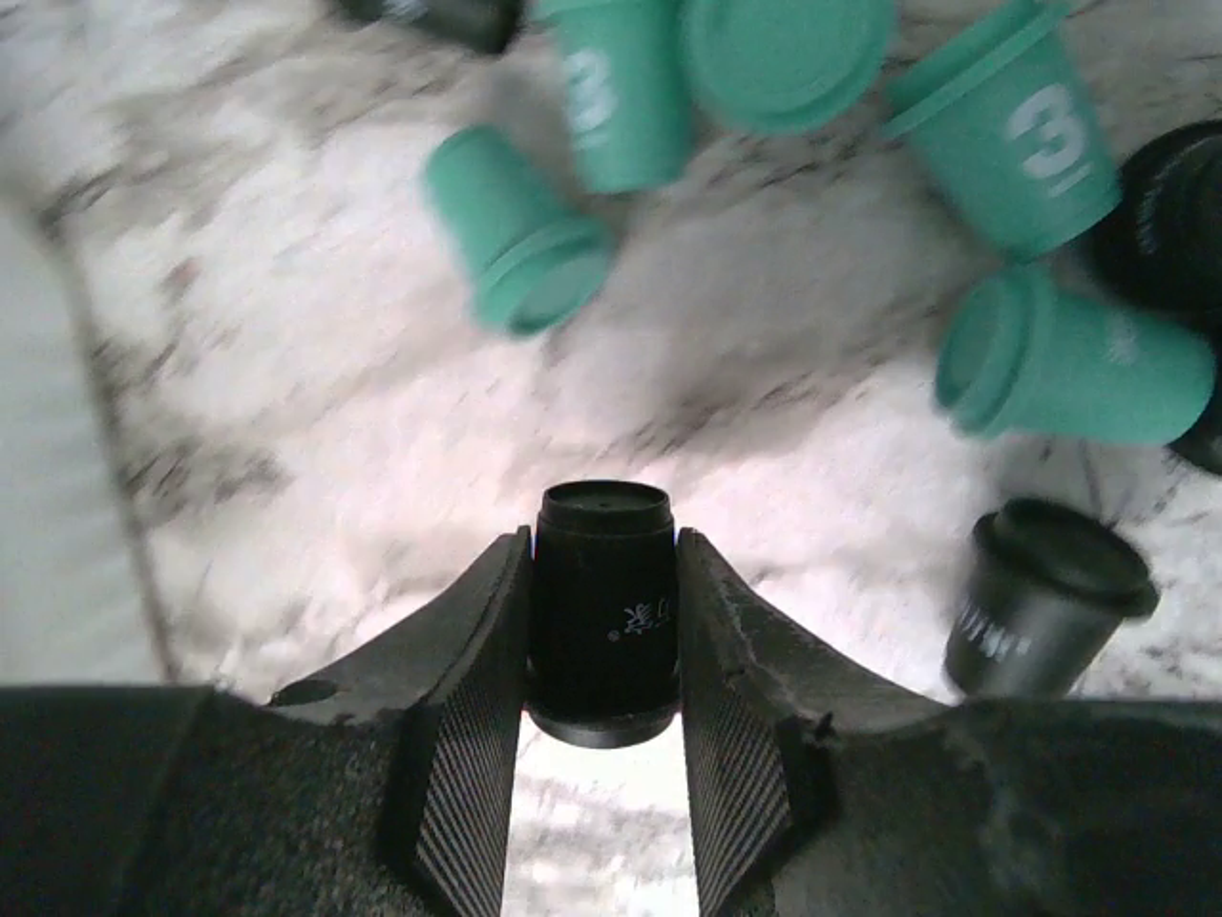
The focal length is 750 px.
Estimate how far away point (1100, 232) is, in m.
0.15
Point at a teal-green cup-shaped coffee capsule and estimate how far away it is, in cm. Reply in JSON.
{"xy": [995, 113], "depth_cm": 13.4}
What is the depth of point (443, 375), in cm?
21.1
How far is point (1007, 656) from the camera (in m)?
0.16
